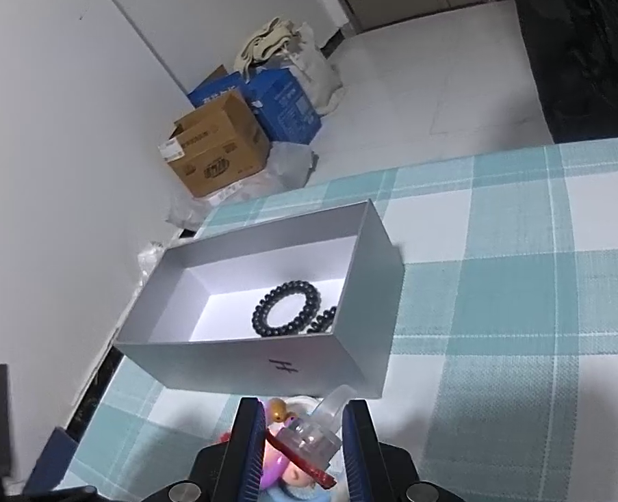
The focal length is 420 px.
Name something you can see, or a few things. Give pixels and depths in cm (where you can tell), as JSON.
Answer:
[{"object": "small clear-and-red trinket", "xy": [309, 441]}, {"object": "table", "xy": [534, 306], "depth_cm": 21.1}]

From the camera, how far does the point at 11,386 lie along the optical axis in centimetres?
84.9

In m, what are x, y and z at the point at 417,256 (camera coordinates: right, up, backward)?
(0.075, -0.003, -0.285)

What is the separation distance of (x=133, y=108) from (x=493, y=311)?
1.299 m

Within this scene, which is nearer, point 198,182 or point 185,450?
point 185,450

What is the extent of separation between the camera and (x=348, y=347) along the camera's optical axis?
195 millimetres

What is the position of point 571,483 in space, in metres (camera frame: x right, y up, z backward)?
(0.116, -0.097, -0.136)

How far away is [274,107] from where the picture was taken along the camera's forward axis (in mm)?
1366

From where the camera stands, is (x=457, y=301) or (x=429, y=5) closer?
(x=457, y=301)

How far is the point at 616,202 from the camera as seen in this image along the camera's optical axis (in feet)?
0.740

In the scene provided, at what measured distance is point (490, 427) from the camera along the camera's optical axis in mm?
176

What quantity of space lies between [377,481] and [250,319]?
250mm

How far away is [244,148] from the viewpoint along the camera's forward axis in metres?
1.202

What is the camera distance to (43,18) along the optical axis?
935 millimetres

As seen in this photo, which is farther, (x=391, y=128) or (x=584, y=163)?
(x=391, y=128)

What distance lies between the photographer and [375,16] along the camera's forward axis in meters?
2.291

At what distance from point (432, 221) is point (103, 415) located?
1.055 ft

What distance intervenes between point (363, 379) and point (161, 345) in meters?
0.126
